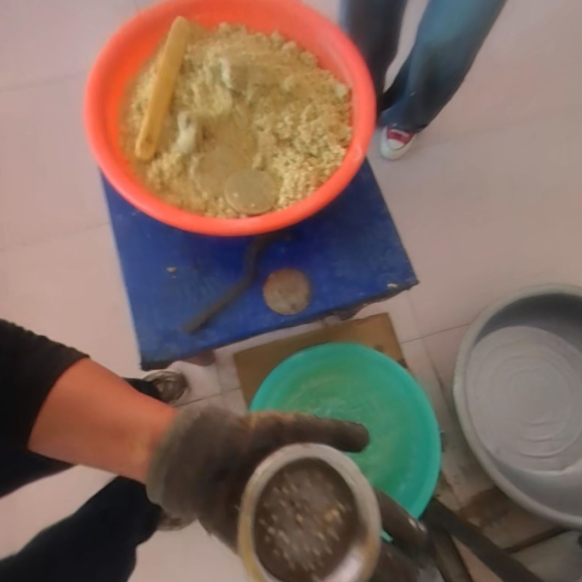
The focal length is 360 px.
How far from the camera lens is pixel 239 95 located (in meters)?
0.542

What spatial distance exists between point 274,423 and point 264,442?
1.7 centimetres

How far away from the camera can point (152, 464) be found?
0.306m

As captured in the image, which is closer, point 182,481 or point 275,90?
point 182,481

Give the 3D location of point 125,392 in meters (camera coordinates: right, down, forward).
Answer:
(-0.149, 0.091, 0.325)

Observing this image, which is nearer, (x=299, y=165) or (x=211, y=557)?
(x=299, y=165)

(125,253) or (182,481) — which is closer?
(182,481)

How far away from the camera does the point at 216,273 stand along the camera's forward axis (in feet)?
2.195

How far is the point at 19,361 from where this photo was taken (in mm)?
300

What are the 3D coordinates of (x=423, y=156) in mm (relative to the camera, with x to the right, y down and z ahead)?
(471, -481, 1305)

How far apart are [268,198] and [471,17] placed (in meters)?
0.654

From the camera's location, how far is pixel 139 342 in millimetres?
627

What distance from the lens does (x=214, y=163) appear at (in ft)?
1.802

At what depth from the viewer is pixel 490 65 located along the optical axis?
1120 mm

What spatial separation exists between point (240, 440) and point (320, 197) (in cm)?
34.0

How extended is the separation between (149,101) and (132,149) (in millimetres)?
97

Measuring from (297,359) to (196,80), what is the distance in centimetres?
61.3

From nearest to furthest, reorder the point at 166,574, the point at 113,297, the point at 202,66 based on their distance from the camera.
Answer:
the point at 202,66 → the point at 166,574 → the point at 113,297

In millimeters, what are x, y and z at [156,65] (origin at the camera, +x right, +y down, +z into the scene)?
(-217, -362, 583)

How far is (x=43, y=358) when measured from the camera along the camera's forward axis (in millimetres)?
313

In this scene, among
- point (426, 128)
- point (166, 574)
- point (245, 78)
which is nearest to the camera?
point (245, 78)

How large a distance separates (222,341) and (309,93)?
1.399 feet

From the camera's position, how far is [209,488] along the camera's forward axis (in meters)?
0.291
